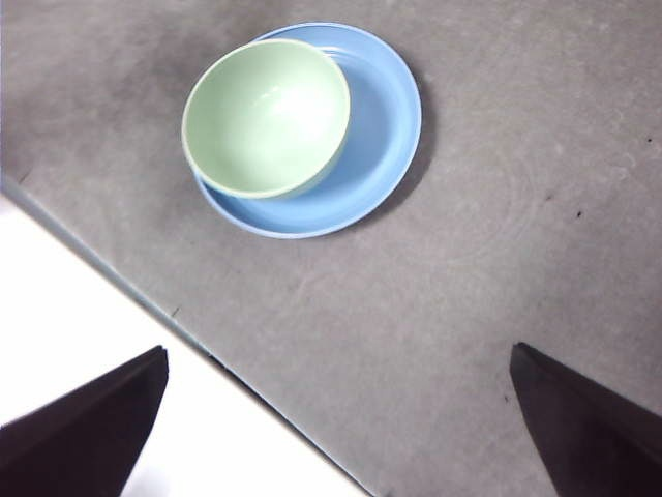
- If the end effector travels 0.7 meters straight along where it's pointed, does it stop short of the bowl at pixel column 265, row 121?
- no
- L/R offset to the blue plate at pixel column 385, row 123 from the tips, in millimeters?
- right 39 millimeters
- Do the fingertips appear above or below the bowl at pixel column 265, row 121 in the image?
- below
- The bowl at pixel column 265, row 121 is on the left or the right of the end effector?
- left
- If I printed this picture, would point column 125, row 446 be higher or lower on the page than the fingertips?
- lower
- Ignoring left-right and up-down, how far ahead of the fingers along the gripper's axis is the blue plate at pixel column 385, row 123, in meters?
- roughly 0.305 meters
